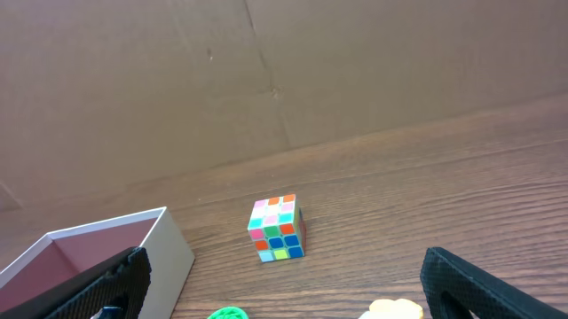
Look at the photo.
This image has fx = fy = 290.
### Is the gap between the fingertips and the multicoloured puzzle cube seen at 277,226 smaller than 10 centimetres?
No.

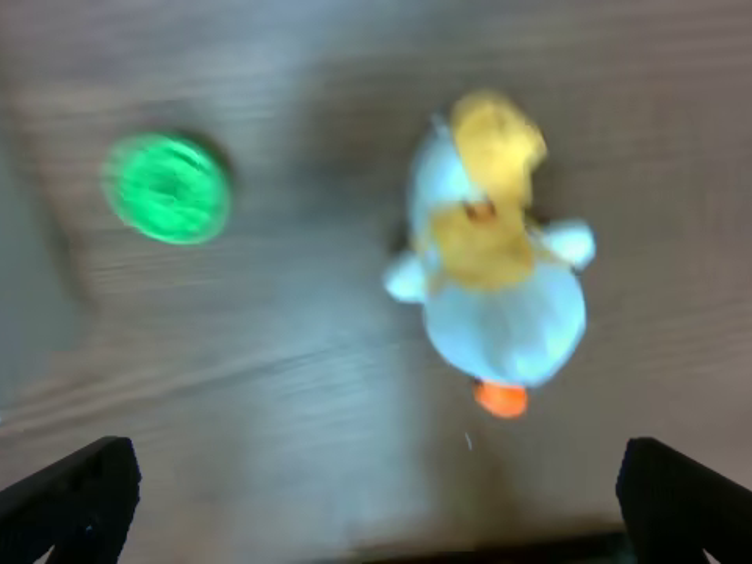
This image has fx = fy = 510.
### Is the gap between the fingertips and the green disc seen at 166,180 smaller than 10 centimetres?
No.

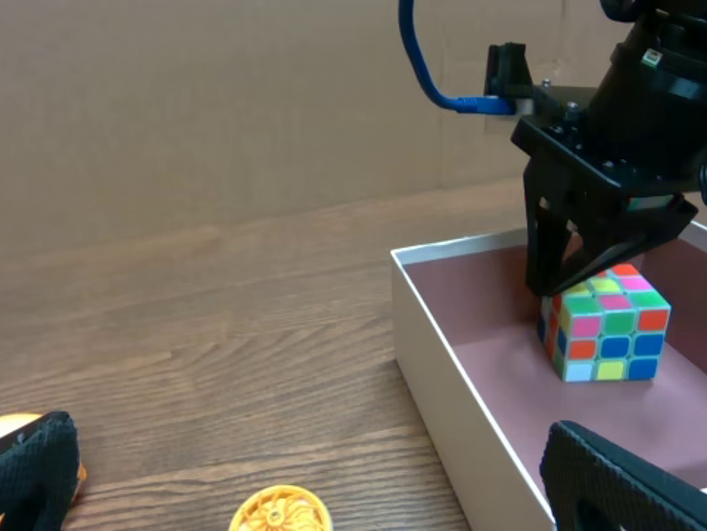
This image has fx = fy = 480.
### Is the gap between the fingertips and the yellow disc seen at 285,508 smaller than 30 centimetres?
Yes.

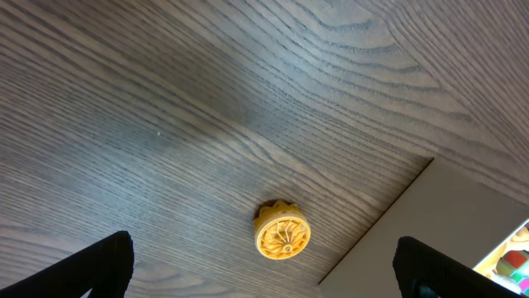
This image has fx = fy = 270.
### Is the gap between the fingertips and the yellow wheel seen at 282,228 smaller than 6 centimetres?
No.

